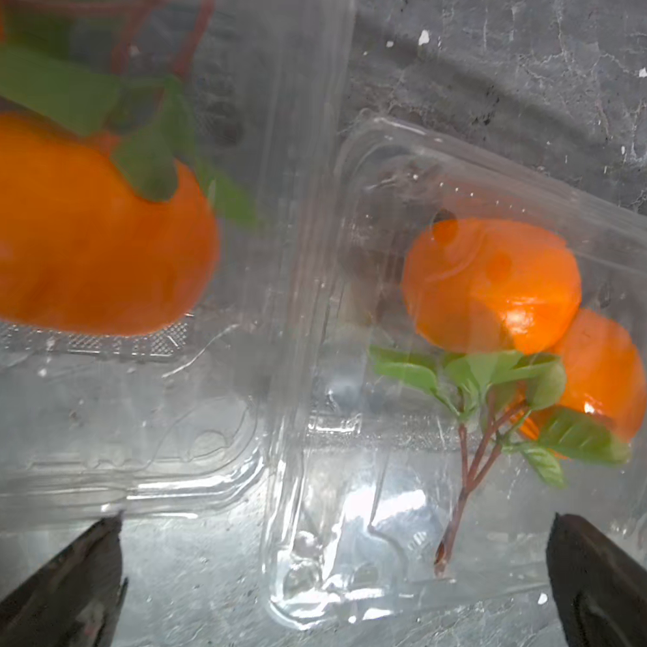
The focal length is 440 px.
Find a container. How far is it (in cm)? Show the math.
Pixel: (368, 468)
Edges: (430, 607), (538, 174)
Size in pixels = sqrt((538 - 430)^2 + (607 - 174)^2) = 446 px
Actual size ≈ 21.9 cm
Depth = focal length * actual size / size in pixels = 440 * 21.9 / 446 = 21.6 cm
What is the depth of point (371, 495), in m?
0.21
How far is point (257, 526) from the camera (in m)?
0.19
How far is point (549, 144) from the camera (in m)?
0.21
